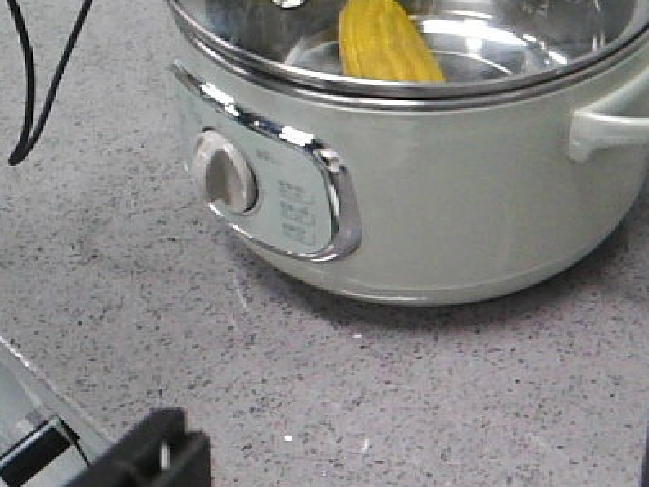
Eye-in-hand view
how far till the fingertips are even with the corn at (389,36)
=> 12.9 in
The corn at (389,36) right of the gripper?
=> Nope
